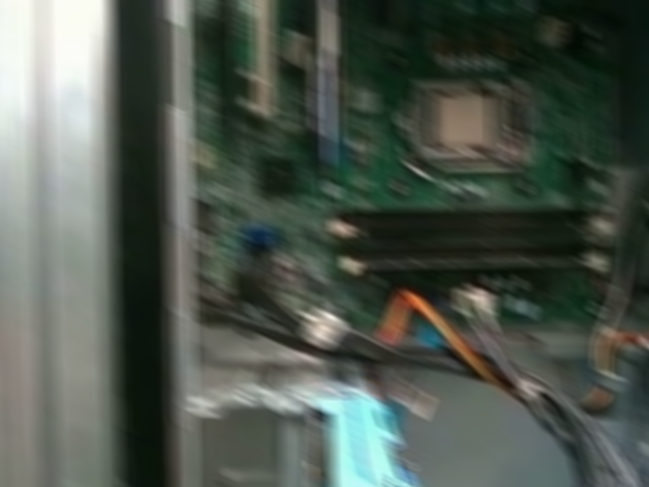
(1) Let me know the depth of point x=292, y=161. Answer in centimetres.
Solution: 41.9
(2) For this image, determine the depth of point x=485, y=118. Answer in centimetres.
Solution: 41.9
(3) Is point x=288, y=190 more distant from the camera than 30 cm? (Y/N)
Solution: Y
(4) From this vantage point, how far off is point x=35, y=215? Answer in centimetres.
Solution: 43.3
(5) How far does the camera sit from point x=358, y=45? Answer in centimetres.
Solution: 42.4
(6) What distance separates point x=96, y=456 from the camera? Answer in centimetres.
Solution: 43.1
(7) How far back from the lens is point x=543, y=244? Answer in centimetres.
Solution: 41.6
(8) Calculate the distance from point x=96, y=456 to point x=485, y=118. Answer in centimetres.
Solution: 31.1
